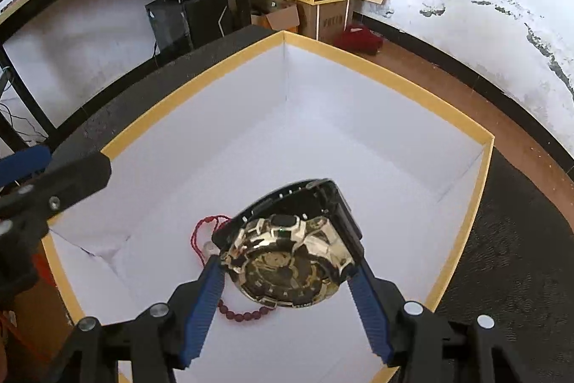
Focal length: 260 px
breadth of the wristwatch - 5.5cm
